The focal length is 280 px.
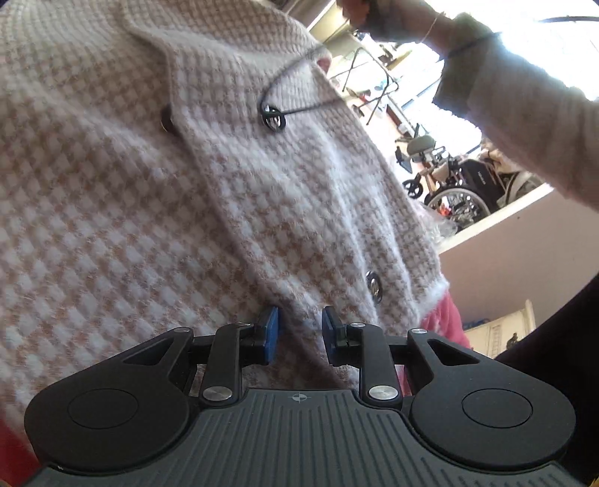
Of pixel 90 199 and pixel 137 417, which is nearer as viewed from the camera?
pixel 137 417

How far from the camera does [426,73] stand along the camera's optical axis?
229.1 cm

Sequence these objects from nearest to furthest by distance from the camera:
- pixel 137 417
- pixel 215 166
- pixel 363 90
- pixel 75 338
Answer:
pixel 137 417 → pixel 75 338 → pixel 215 166 → pixel 363 90

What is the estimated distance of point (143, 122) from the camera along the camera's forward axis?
145 mm

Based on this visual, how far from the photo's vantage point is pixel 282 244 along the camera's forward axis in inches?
6.42

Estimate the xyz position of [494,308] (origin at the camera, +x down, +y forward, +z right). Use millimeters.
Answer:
(302, 1128, 961)

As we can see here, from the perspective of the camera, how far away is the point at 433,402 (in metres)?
0.054

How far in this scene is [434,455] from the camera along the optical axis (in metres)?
0.039

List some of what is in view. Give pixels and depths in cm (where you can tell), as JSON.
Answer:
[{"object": "fluffy beige-and-white checked knit cardigan", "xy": [186, 195], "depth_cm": 14.3}, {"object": "silver button", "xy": [374, 287]}, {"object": "pale fuzzy sleeve", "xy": [525, 111]}]

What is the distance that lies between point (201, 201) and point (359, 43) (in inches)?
77.40

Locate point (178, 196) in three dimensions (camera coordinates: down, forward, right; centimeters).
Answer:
(-2.7, 14.0, -6.6)

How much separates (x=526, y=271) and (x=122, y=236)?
1463mm

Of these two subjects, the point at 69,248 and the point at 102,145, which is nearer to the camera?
the point at 69,248

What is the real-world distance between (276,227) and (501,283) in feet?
4.457

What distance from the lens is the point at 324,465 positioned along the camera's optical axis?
4.0 centimetres

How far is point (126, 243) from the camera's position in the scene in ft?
0.371

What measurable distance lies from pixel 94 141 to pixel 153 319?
0.100 m

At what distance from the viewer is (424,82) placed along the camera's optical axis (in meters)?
2.362
